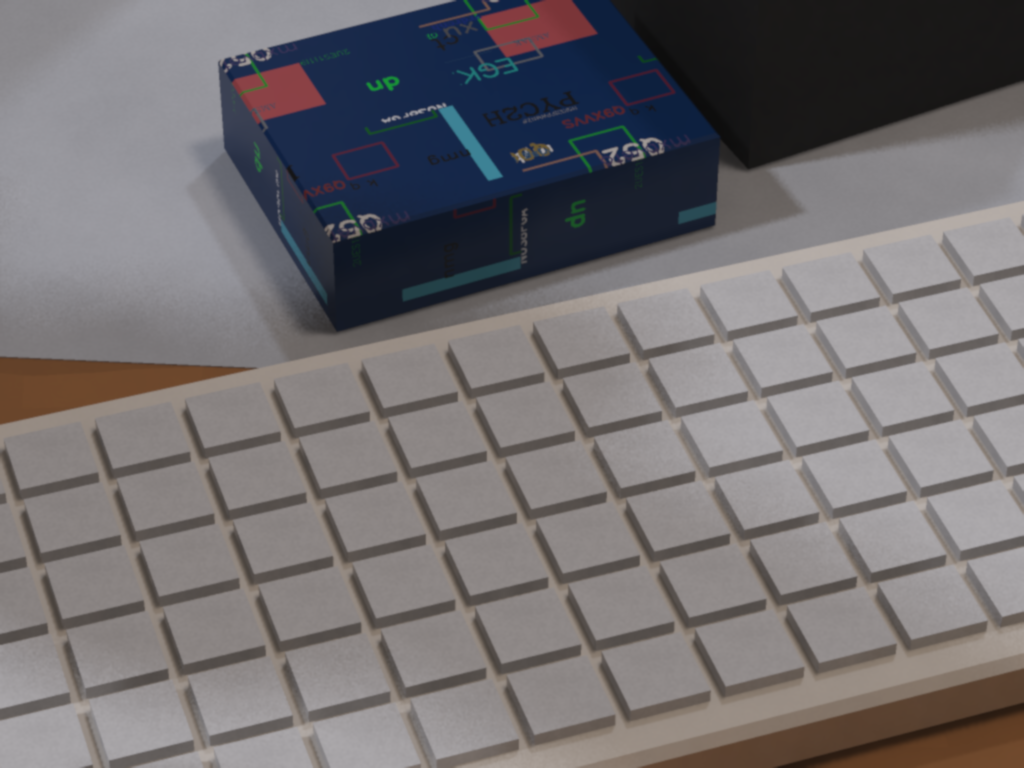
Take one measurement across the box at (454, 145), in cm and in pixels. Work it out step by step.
Physical size: about 9.9 cm
Opposite edges: (257, 201), (676, 83)
Apparent size = sqrt((676 - 257)^2 + (201 - 83)^2) = 435 px
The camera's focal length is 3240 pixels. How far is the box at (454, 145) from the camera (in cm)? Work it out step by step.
Depth = focal length * physical size / apparent size = 3240 * 9.9 / 435 = 73.7 cm
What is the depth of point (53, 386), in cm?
69.7
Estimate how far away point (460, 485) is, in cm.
64.8
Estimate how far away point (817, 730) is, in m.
0.610
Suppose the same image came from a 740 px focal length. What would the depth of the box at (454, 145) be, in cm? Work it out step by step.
Depth = focal length * physical size / apparent size = 740 * 9.9 / 435 = 16.8 cm
